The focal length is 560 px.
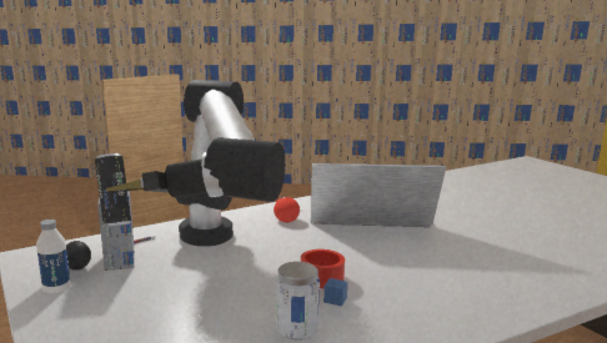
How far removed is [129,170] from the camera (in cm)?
267.3

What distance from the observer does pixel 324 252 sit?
1258mm

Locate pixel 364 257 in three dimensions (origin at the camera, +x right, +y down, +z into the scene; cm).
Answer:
(13.9, 20.4, 134.4)

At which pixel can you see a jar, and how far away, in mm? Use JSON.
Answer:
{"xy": [297, 299], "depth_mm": 970}

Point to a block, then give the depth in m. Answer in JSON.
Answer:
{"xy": [335, 292], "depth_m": 1.117}

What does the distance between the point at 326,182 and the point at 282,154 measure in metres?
0.436

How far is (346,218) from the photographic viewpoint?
5.010 feet

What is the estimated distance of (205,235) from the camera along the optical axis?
136.3 centimetres

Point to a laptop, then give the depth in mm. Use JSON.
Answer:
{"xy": [375, 195], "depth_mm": 1471}

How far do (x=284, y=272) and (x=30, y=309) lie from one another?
51.9cm

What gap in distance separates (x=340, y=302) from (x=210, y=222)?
16.80 inches

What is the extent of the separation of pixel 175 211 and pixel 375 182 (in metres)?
1.659

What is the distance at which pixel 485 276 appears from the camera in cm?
127.4

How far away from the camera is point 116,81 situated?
253.9 centimetres

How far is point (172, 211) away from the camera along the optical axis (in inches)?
112.40

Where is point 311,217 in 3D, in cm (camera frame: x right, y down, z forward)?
(1.9, 12.6, 152.7)

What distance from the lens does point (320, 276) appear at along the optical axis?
118.1 centimetres

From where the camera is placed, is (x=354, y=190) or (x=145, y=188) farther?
(x=354, y=190)
